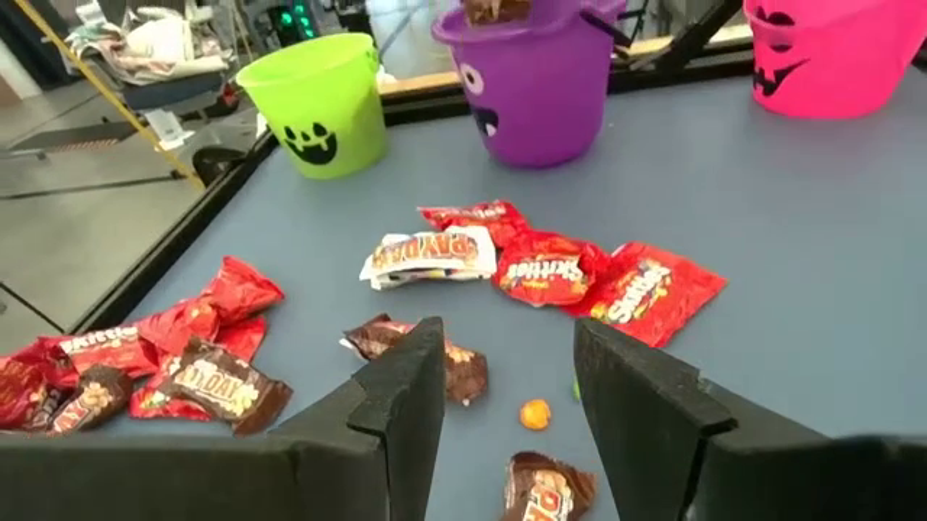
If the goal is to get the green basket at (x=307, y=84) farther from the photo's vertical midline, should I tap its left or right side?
right
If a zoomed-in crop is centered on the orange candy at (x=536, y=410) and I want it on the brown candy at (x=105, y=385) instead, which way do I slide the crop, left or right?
left
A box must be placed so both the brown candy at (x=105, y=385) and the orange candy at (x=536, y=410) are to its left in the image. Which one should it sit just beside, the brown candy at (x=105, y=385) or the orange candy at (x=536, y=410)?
the orange candy
